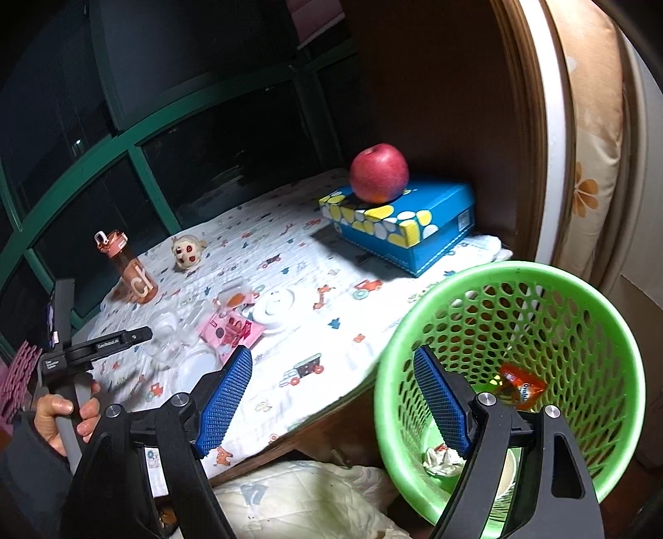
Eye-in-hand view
Q: ok so the orange wrapper at pixel [519, 387] and the point at [192, 292], which one is further away from the camera in this shot
A: the point at [192, 292]
Q: For the log: distance between the orange wrapper at pixel [519, 387] and the crumpled tissue at pixel [442, 457]? Roughly is fine. Don't use digits.
A: one hundred forty-six millimetres
Q: The point at [534, 199] to the point at [179, 154], how far? Roughly is fine. Don't use digits.
A: nine hundred eleven millimetres
Q: In terms of depth, which comes first from the camera: the point at [436, 398] or the point at [534, 199]?
A: the point at [436, 398]
Q: Which of these two is further from the camera: the crumpled tissue at pixel [442, 457], the point at [451, 244]?
A: the point at [451, 244]
Q: Between the point at [369, 178] and the point at [188, 280], how much farther out is the latter? Roughly is fine. Don't use digits.
A: two hundred fifty-one millimetres
Q: Need depth of the point at [179, 154] from the camera. Roughly is fine. Don't use digits.
A: six hundred forty millimetres
